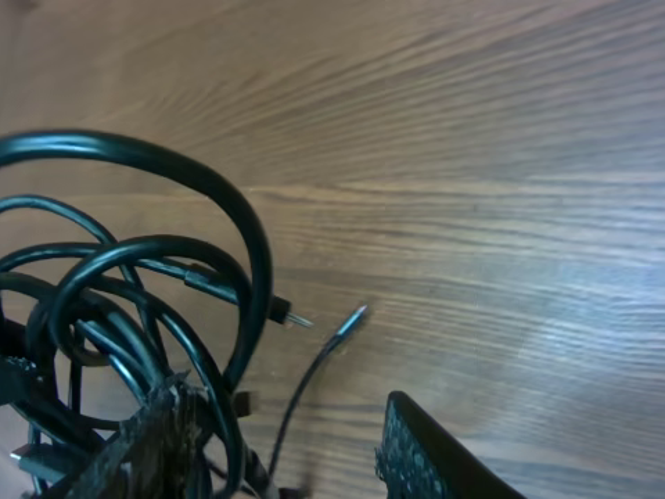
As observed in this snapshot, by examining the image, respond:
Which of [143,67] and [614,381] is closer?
[614,381]

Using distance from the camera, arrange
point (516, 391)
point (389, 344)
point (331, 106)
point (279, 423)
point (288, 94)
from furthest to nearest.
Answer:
point (288, 94), point (331, 106), point (279, 423), point (389, 344), point (516, 391)

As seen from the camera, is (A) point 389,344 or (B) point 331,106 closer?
(A) point 389,344

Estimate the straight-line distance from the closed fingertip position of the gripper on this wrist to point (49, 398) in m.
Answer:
0.108

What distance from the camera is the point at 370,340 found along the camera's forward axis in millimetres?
332

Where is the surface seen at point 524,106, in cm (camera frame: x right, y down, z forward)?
(12.6, -9.5, 30.8)

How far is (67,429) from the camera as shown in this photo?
153 mm

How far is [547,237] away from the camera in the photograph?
11.27 inches

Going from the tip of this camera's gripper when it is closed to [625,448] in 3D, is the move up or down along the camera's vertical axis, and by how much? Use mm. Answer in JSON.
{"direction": "down", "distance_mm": 70}

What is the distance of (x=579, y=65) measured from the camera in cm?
29.5

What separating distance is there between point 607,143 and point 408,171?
12.4cm

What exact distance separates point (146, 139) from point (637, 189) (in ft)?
1.589

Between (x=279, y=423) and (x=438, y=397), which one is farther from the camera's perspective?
(x=279, y=423)

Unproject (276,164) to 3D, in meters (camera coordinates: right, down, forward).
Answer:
(-0.052, -0.078, 0.410)

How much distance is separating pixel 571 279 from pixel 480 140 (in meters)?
0.109

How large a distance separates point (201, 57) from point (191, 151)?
115 mm

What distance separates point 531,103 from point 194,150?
325 mm

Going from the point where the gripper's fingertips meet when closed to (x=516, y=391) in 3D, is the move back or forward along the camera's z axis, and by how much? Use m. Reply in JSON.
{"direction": "forward", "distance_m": 0.185}

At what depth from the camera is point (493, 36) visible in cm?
32.7

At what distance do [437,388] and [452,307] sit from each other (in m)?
0.055

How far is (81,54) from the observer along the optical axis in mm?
660

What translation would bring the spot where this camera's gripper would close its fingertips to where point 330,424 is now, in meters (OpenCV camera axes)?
(0.007, 0.096, 0.242)

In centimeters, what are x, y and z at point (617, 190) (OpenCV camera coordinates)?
(16.4, -3.4, 27.3)

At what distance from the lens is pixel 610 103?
0.928ft

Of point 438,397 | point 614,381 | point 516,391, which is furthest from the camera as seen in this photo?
point 438,397

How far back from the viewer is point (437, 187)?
328mm

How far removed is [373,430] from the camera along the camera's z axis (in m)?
0.319
